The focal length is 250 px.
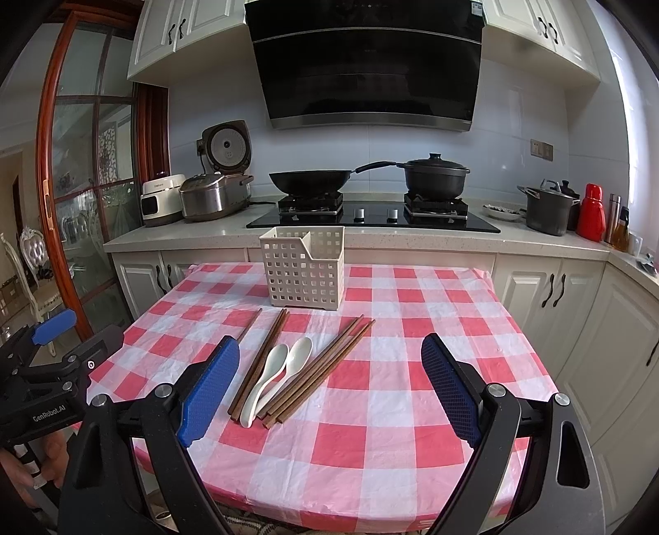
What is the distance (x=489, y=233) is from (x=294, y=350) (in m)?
0.637

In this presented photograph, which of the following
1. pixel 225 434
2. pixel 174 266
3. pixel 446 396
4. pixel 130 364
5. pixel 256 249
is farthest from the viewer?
pixel 174 266

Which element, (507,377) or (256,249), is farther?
(256,249)

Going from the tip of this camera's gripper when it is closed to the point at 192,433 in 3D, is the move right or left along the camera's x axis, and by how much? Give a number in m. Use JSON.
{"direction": "left", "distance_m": 0.046}

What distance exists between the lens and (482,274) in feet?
2.027

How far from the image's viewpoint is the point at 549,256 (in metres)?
0.592

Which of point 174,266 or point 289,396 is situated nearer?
point 289,396

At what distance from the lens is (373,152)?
1.094 m

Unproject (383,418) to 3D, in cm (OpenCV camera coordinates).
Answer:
(6.3, 17.6, 26.5)

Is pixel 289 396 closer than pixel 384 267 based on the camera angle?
Yes

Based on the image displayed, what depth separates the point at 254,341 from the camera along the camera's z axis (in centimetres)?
40.9

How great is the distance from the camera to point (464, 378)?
76 mm

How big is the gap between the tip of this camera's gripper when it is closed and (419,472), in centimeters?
20.5

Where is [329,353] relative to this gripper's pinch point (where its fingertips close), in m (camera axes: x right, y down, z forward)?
(-0.003, 0.087, 0.242)

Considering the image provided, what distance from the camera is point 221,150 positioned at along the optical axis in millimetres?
1077

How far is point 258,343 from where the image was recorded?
0.404 meters

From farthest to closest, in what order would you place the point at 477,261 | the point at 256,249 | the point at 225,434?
the point at 256,249 → the point at 477,261 → the point at 225,434

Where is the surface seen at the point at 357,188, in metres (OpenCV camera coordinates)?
(0.129, -0.405, 1.180)

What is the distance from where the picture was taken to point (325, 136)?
108.9cm

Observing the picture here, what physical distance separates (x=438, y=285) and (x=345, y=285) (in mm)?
223

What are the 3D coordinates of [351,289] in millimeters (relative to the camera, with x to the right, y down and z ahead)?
(47, 39, 573)

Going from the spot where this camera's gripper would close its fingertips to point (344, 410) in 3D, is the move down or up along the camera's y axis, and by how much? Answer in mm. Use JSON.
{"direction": "down", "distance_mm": 134}

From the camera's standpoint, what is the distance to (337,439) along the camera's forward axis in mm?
242

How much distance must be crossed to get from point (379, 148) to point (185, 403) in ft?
4.022

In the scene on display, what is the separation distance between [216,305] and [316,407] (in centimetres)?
34.3

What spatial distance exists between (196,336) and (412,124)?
3.644 feet

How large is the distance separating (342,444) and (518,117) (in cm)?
152.7
